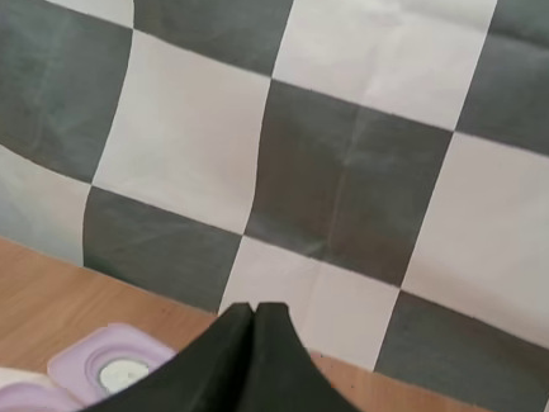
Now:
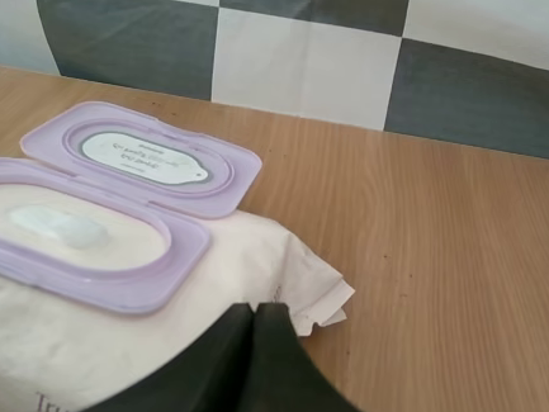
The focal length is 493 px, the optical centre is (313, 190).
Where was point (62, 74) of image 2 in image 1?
[85, 265]
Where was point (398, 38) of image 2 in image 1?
[397, 289]
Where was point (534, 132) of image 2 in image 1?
[517, 396]
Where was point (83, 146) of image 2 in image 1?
[101, 373]
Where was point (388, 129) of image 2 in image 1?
[378, 370]
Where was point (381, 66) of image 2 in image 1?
[378, 311]
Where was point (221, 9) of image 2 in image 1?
[244, 237]
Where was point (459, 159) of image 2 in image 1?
out of view
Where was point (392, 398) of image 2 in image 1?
out of view
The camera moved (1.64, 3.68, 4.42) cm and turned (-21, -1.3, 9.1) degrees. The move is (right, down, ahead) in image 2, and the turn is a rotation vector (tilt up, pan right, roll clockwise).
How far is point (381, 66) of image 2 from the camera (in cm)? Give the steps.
Same point in image 1: (378, 311)
Lens distortion: small
Without the rotation = (378, 311) rotated by (21, 1.3, -9.1) degrees = (392, 116)
Disparity in y = 116 - 66 = 50 px
Pixels from centre = 116 - 190 = -74 px
Depth = (focal length * move down - pixels from centre * move ahead) / disparity = (493 * 3.68 - (-74) * 4.42) / 50 = (1814.24 - (-327.08)) / 50 = 2141.32 / 50 = 42.8 cm
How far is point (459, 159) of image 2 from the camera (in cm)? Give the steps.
Same point in image 1: out of view, so can't triangulate
Estimated depth: about 42.1 cm
